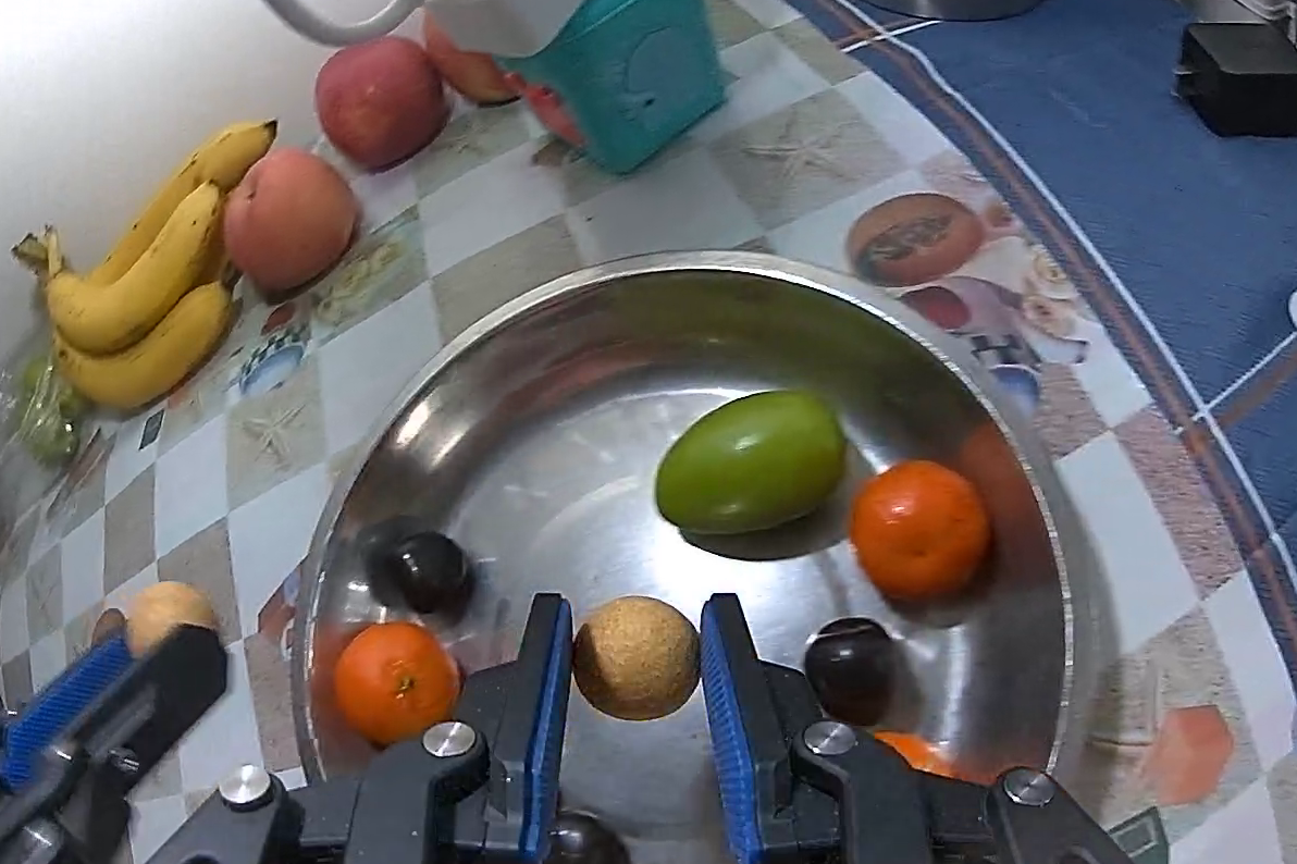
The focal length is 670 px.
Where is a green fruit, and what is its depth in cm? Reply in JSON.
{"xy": [761, 463], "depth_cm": 17.2}
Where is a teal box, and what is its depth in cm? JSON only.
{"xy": [628, 74], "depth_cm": 22.7}
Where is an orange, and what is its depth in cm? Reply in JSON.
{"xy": [398, 679], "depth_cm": 18.2}
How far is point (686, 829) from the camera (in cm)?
16.9
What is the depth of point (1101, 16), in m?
0.225
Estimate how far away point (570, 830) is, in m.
0.161
